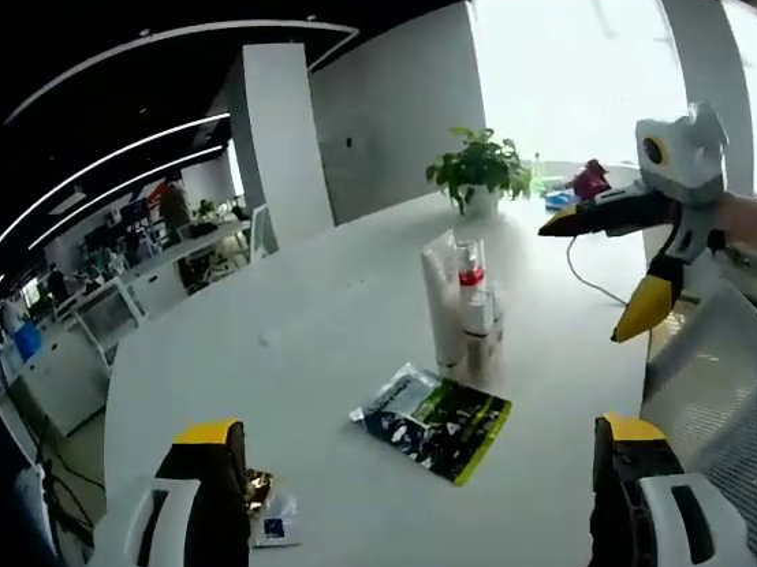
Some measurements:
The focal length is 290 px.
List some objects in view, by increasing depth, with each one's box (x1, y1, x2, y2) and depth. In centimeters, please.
1. white squeeze tube: [421, 231, 465, 369], 28.7 cm
2. black green packet: [350, 363, 511, 486], 29.5 cm
3. clear bottle: [462, 291, 493, 378], 30.7 cm
4. clear bottle: [486, 284, 504, 344], 32.9 cm
5. clear bottle: [456, 239, 486, 314], 33.7 cm
6. green potted plant: [426, 127, 532, 217], 96.4 cm
7. dark red object: [571, 158, 611, 201], 99.1 cm
8. blue plastic packet: [544, 190, 577, 210], 104.5 cm
9. gray mesh chair: [249, 204, 271, 264], 176.3 cm

